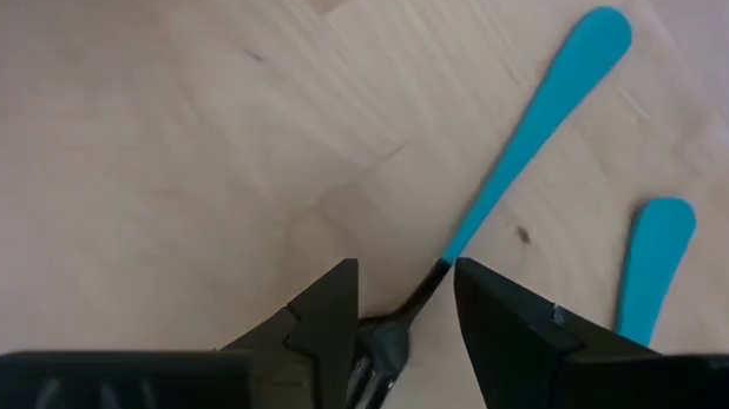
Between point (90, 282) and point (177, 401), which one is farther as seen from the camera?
point (90, 282)

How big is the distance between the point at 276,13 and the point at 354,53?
0.98 inches

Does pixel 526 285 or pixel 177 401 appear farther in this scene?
pixel 526 285

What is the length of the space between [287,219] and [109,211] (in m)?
0.048

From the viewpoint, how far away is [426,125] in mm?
114

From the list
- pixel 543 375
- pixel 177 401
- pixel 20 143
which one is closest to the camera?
pixel 177 401

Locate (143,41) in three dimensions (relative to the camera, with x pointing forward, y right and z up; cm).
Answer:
(10.7, -6.2, 4.5)

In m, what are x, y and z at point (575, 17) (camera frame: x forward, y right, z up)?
(0.119, 0.067, 0.059)

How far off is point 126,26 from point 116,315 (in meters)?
0.080

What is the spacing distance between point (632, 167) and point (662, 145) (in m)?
0.013

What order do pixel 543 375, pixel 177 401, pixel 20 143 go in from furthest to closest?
1. pixel 20 143
2. pixel 543 375
3. pixel 177 401

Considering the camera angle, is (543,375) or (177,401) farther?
(543,375)

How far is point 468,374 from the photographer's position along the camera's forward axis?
11.5cm

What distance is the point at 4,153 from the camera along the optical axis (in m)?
0.103

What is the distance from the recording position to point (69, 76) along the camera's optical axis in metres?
0.105

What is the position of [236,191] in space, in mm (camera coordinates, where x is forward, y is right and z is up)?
(109, -36, 4)

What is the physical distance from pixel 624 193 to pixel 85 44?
0.166 meters

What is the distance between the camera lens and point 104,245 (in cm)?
10.5

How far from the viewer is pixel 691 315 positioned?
0.403 feet

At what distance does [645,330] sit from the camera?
119mm

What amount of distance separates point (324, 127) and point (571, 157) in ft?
0.253

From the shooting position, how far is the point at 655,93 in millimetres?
122

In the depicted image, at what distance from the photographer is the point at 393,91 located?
0.113 meters
